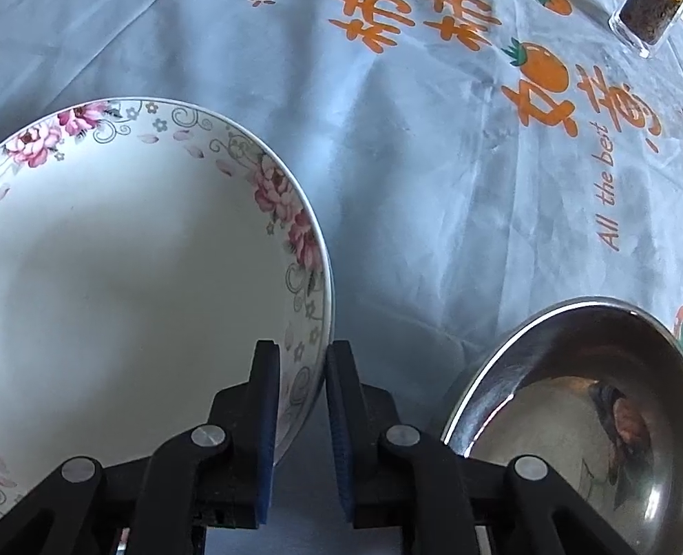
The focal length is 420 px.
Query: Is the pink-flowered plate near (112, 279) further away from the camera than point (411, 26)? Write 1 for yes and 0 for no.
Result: 0
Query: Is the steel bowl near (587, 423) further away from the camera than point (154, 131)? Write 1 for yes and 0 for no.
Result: 0
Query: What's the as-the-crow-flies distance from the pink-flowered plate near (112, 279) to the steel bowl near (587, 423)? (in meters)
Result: 0.193 m.
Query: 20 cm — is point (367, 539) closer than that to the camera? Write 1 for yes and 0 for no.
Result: 1
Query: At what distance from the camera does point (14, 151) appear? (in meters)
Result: 0.138 m.
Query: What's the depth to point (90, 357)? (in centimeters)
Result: 14.2 cm.
